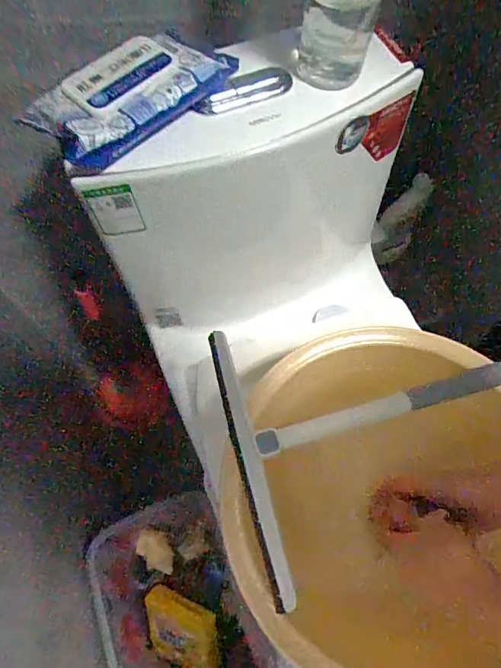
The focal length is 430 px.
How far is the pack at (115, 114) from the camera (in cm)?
41.4
